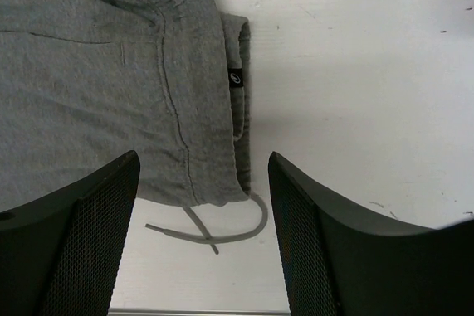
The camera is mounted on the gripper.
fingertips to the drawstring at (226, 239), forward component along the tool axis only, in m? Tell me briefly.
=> 0.038 m along the approach axis.
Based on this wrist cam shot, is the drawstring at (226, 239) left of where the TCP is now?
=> no
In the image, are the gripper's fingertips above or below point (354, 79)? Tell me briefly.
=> The gripper's fingertips appear below point (354, 79) in the image.
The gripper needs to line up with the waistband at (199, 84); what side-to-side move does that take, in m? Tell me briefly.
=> Estimate: 0.007 m left.
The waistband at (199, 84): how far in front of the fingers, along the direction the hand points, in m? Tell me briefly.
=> Approx. 0.102 m.
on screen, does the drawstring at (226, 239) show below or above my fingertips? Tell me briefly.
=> In the image, the drawstring at (226, 239) is below the fingertips.
